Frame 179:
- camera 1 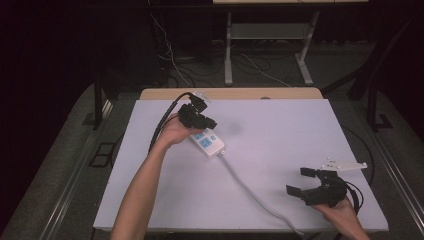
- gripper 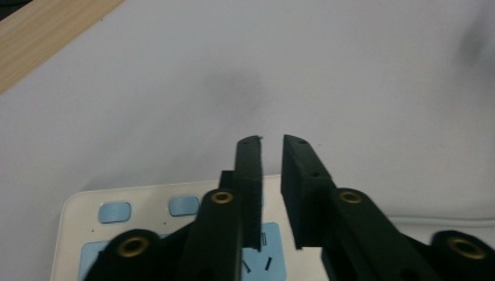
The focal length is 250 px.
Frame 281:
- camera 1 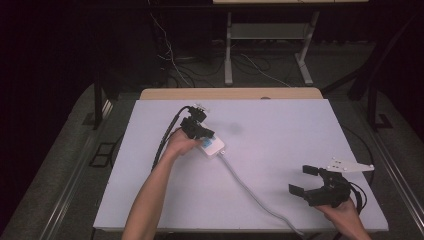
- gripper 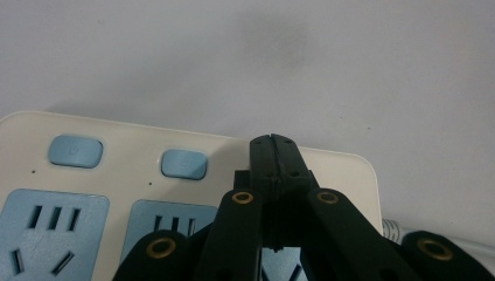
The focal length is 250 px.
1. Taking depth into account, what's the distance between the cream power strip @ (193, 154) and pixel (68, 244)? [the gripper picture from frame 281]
Somewhere around 5.4 centimeters.
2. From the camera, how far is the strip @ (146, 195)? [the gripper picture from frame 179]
About 16.2 centimeters.
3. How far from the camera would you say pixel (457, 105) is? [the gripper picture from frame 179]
25.1 centimeters from the camera.
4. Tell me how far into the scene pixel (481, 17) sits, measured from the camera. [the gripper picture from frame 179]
Roughly 30.3 centimeters from the viewpoint.
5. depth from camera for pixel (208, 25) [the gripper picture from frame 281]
I'd estimate 17.1 centimeters.
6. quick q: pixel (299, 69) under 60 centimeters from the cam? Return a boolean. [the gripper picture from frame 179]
True
